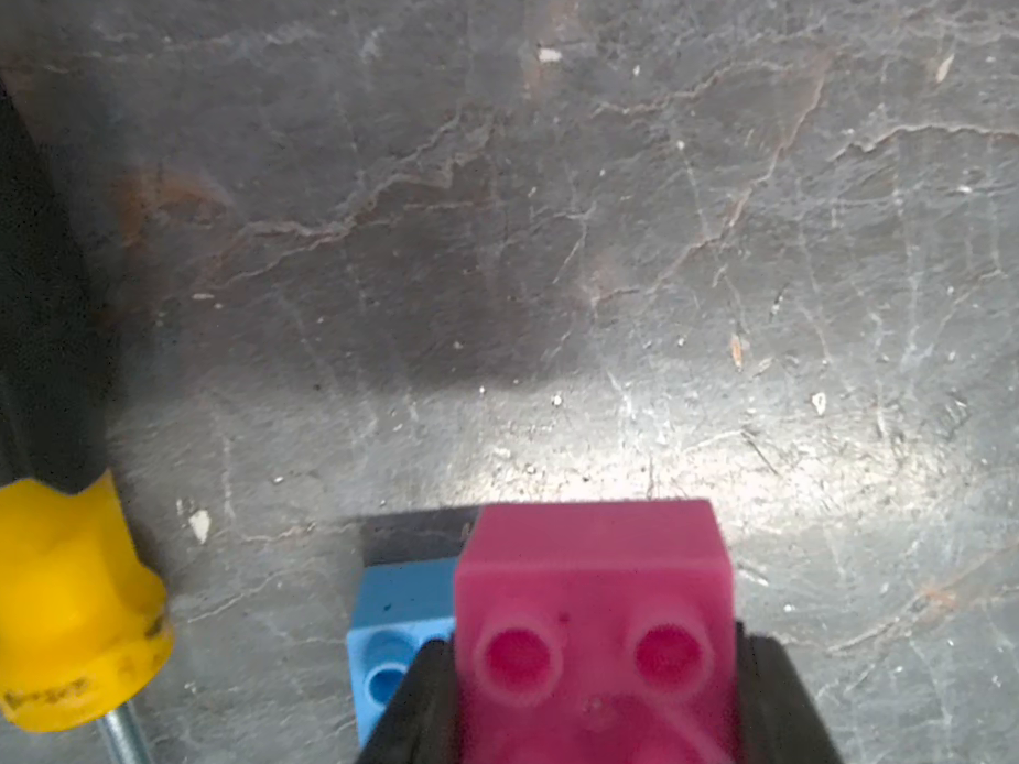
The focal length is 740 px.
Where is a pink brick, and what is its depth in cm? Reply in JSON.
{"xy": [592, 589], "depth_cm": 8.2}
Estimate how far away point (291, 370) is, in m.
0.139
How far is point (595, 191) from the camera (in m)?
0.140
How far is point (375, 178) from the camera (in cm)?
13.4
